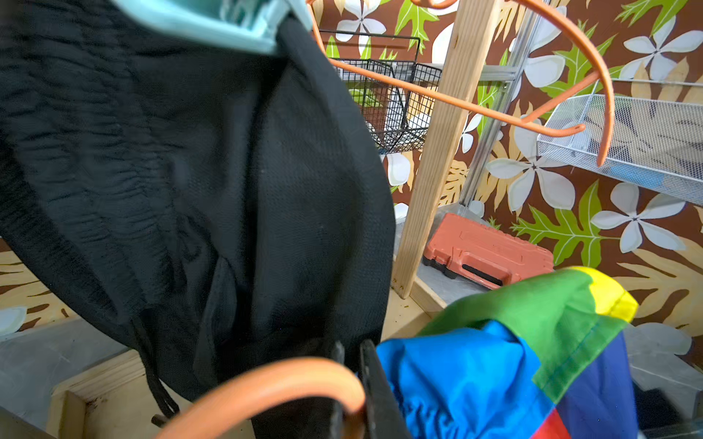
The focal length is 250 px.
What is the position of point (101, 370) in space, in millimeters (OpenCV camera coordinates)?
(-355, 205, 352)

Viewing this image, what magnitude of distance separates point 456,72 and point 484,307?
291mm

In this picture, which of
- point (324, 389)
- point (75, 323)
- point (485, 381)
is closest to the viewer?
point (324, 389)

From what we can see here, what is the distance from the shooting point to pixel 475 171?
0.837m

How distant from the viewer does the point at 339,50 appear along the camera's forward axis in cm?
45.6

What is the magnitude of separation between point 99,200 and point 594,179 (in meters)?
0.835

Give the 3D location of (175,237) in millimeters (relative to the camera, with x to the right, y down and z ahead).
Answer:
(-93, 10, 132)

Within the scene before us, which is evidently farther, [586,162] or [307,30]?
[586,162]

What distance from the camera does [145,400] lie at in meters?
0.361

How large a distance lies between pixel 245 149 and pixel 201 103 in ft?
0.069

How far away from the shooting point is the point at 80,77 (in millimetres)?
84

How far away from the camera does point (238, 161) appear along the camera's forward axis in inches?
3.77

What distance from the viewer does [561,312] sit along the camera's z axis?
0.115m

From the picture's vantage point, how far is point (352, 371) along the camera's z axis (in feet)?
0.304

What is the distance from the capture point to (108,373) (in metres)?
0.355

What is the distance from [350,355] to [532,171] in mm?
810

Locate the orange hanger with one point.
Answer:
(266, 383)

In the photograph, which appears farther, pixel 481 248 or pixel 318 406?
pixel 481 248
